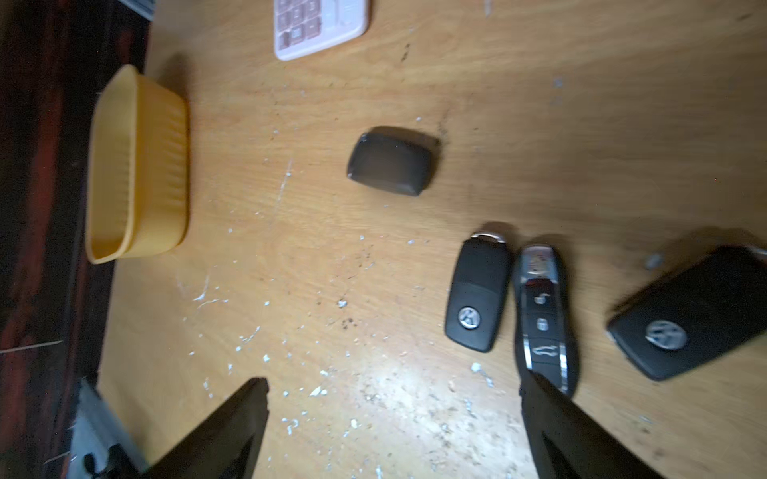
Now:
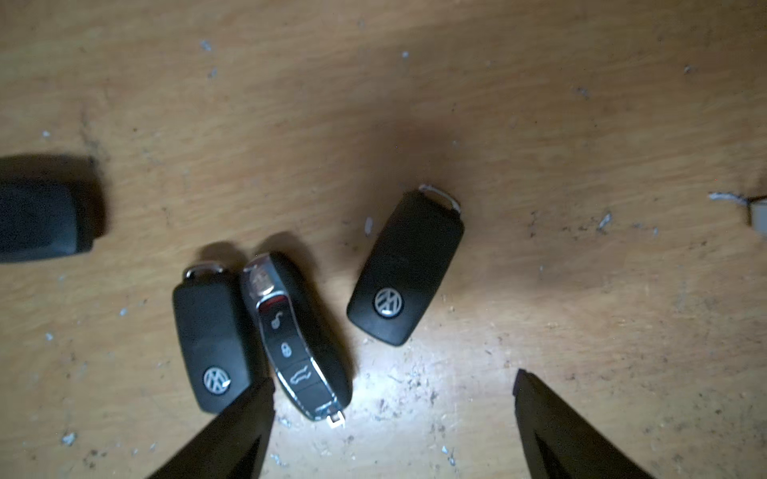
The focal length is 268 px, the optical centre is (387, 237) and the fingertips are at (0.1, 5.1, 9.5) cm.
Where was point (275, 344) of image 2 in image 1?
[533, 315]
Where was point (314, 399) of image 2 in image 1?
[545, 376]
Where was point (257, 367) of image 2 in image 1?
[499, 325]
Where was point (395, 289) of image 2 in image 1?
[682, 328]
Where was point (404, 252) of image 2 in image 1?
[708, 299]
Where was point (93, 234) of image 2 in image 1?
[424, 187]
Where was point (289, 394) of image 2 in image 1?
[524, 359]
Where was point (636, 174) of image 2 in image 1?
out of view
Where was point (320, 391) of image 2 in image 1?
[555, 374]
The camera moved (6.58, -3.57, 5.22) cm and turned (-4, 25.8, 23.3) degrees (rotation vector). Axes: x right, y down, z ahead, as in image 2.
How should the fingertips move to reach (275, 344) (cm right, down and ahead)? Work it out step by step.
Match in image 1: (533, 315)
Lens distortion: small
Without the rotation = (533, 315) rotated by (4, -25.8, -23.3) degrees = (414, 254)
Shift in x = 414 - 275 = 139 px
Pixels from centre = 414 - 387 = 27 px
Depth = (focal length · move right - pixels from centre · move ahead) / shift = (268 · 6.58 - 27 · 5.22) / 139 = (1763.44 - 140.94) / 139 = 1622.5 / 139 = 11.7 cm
Right of the camera ≈ -4.9 cm
Down from the camera ≈ 4.4 cm
Offset = (right, down, depth) - fingertips = (-4.9, 4.4, 11.7) - (0.1, 5.1, 9.5) = (-5.0, -0.7, 2.2) cm
Between the fingers? no
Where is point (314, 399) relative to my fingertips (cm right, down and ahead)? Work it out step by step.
Match in image 1: (545, 376)
Lens distortion: small
Without the rotation = (545, 376) rotated by (4, -25.8, -23.3) degrees = (439, 295)
Shift in x = 439 - 314 = 125 px
Pixels from centre = 439 - 387 = 52 px
Depth = (focal length · move right - pixels from centre · move ahead) / shift = (268 · 6.58 - 52 · 5.22) / 125 = (1763.44 - 271.44) / 125 = 1492 / 125 = 11.9 cm
Right of the camera ≈ -3.3 cm
Down from the camera ≈ 6.7 cm
Offset = (right, down, depth) - fingertips = (-3.3, 6.7, 11.9) - (0.1, 5.1, 9.5) = (-3.4, 1.6, 2.4) cm
Between the fingers? no
